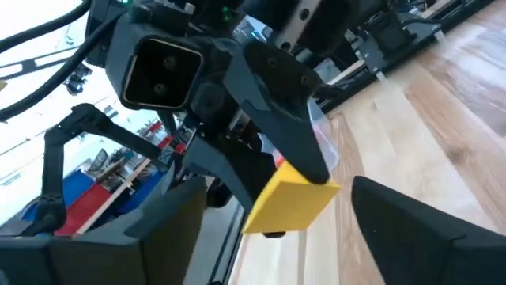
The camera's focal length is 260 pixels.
In the end effector frame, what up/down move lines me up with the yellow block seen at (292, 200)? (Unit: cm) Answer in JSON. Count down as positive.
Answer:
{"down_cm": 0.5}
Lateral shift needed to align the end effector with the yellow block seen at (292, 200)? (Unit: cm) Answer in JSON. Count left as positive.
Answer:
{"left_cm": -0.5}
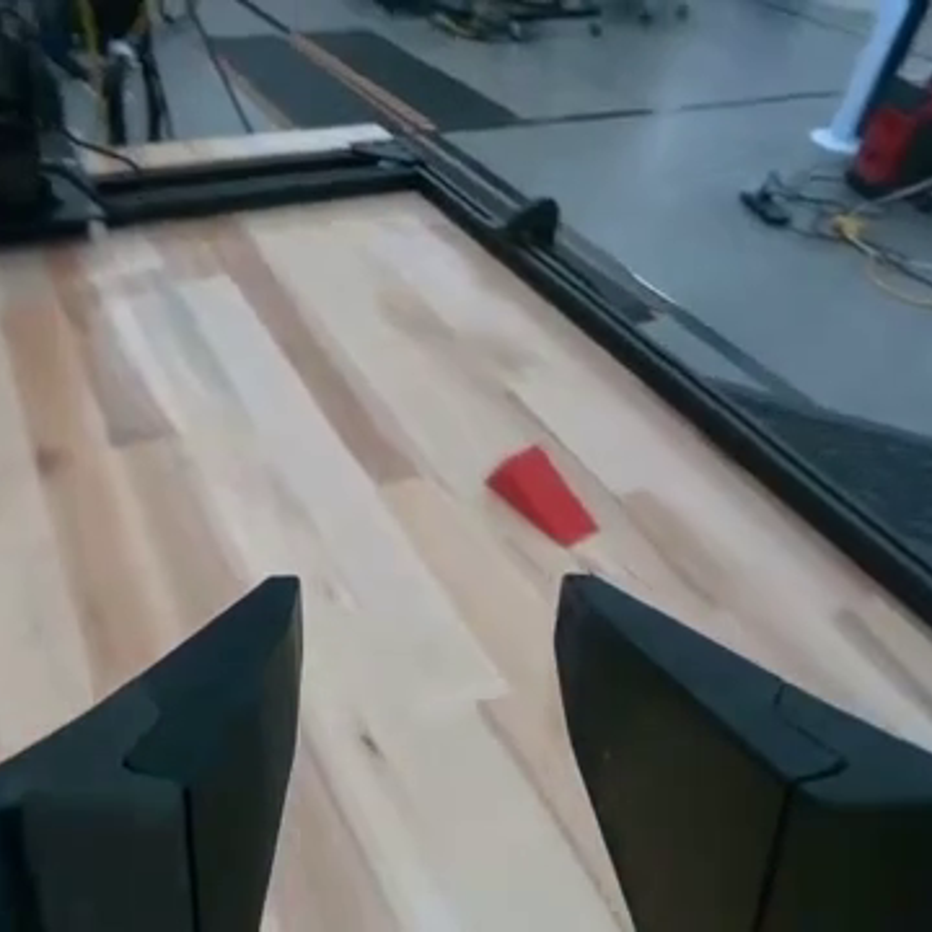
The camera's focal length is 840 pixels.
Lateral shift needed to align the end effector with the red block seen at (529, 482)? (Unit: cm) Answer in JSON. Use signs: + is left.
Answer:
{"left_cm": -8.9}
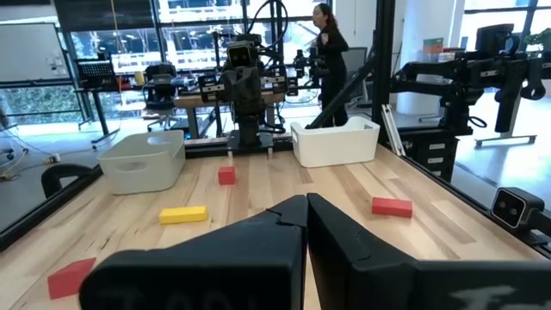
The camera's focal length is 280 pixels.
Lateral shift needed to align the end effector with the yellow block? (Unit: cm) Answer in JSON. Use signs: + is left.
Answer:
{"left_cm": 17.8}
